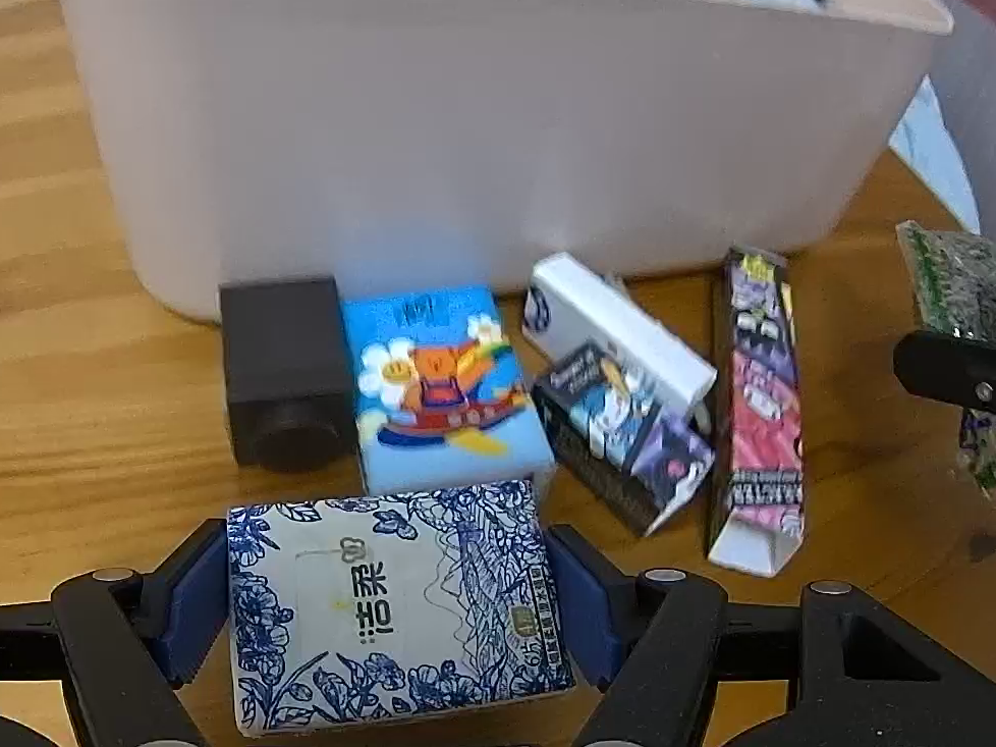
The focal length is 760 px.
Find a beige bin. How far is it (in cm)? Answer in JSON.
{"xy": [496, 97], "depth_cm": 17.0}
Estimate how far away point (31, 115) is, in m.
0.308
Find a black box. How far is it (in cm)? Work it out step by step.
Location: (287, 372)
Edges: (281, 279), (295, 473)
Size in the image = √((295 - 281)² + (473 - 279)²) = 195 px
Real size ≈ 5.2 cm
Distance = focal length × real size / size in the image = 760 × 5.2 / 195 = 20.3 cm
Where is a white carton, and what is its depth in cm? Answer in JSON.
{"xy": [623, 326], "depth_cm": 20.7}
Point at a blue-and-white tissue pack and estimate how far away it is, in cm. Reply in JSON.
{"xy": [399, 606], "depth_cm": 13.0}
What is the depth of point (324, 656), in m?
0.125
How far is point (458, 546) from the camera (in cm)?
13.7
